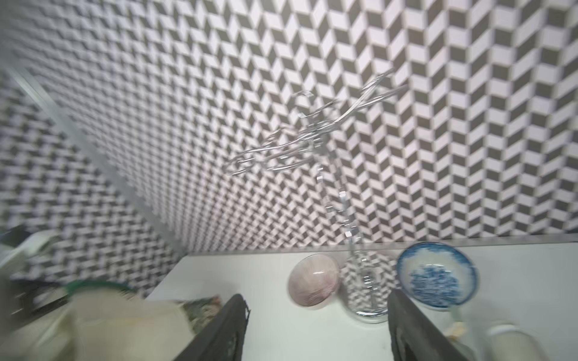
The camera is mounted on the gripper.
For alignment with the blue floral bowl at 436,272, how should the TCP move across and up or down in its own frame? right 26.8 centimeters; down 22.7 centimeters
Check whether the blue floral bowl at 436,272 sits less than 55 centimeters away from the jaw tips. yes
